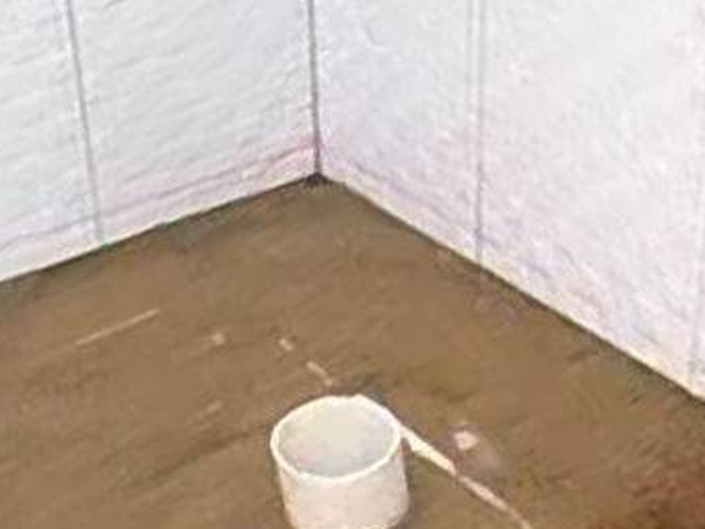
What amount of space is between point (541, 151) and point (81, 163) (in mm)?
427

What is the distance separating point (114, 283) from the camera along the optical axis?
1338 mm

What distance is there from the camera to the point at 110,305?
1.31m

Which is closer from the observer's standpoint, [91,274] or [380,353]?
[380,353]

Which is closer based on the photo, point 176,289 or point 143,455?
point 143,455

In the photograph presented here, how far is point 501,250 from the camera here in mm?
1268

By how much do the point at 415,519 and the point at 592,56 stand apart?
0.38 meters

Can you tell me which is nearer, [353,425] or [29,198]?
[353,425]

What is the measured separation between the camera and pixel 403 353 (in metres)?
1.22

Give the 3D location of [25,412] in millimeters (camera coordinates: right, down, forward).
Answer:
(-278, 126, 1190)

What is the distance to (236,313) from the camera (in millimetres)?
1305

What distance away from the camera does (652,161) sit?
42.34 inches

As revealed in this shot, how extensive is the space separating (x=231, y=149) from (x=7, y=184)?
232mm

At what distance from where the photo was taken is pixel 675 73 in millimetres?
1037

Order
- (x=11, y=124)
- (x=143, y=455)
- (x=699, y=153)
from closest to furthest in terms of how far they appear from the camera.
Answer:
(x=699, y=153), (x=143, y=455), (x=11, y=124)

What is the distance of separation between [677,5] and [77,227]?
23.64 inches

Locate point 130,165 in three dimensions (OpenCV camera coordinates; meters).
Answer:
(-0.211, -0.094, 1.348)

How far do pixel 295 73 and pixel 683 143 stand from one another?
496mm

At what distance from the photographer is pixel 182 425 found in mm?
1179

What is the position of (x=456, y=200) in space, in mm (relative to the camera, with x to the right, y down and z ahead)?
(93, -57, 1314)

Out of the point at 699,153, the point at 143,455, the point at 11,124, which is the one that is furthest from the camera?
the point at 11,124

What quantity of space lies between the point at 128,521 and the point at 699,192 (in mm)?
481

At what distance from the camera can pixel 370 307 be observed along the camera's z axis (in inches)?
50.66
